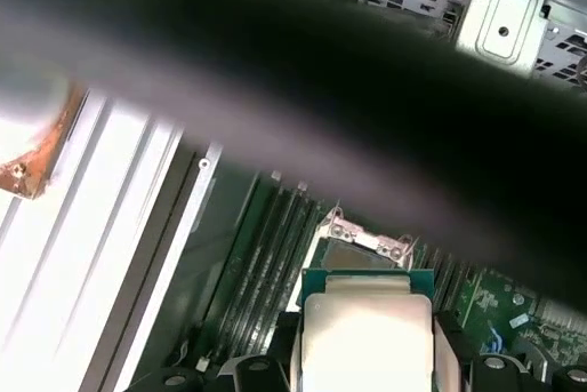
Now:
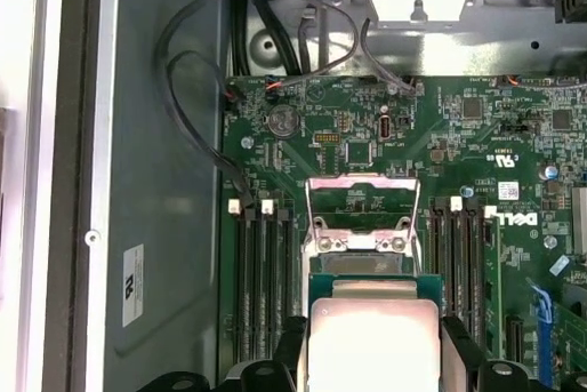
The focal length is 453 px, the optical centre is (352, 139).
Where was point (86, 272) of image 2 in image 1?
[191, 185]
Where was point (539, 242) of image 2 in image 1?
[509, 296]
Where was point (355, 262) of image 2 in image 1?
[355, 255]
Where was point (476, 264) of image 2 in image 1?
[452, 293]
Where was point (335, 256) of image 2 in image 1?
[341, 244]
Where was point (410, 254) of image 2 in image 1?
[402, 265]
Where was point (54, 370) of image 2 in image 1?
[146, 245]
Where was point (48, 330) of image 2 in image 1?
[152, 216]
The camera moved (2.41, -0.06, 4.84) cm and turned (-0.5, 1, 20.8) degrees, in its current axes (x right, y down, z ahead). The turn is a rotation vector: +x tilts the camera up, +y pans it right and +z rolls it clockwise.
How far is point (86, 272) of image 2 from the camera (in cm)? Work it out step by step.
In image 1: (191, 185)
Lens distortion: small
Corrected for the turn = (191, 185) rotated by (0.5, -1, -20.8) degrees = (209, 237)
Parallax in x = 209 − 86 = 123 px
Pixels from centre = 209 − 352 = -143 px
Depth = (focal length × move right − pixels from centre × move ahead) ÷ parallax = (453 × 2.41 − (-143) × 4.84) ÷ 123 = (1091.73 − (-692.12)) ÷ 123 = 1783.85 ÷ 123 = 14.5 cm
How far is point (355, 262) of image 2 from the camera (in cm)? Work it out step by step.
In image 1: (355, 255)
Lens distortion: small
Corrected for the turn = (355, 255) rotated by (0.5, -1, -20.8) degrees = (387, 244)
Parallax in x = 387 − 355 = 32 px
Pixels from centre = 387 − 352 = 35 px
Depth = (focal length × move right − pixels from centre × move ahead) ÷ parallax = (453 × 2.41 − 35 × 4.84) ÷ 32 = (1091.73 − 169.4) ÷ 32 = 922.33 ÷ 32 = 28.8 cm
